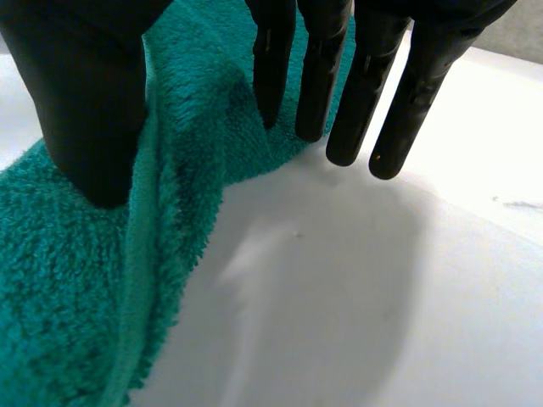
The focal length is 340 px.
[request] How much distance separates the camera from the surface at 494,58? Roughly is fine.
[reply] 20in or so.
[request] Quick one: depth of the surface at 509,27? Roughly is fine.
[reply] Roughly 21in from the viewpoint.
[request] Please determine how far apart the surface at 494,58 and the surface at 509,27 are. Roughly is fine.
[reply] About 3in.
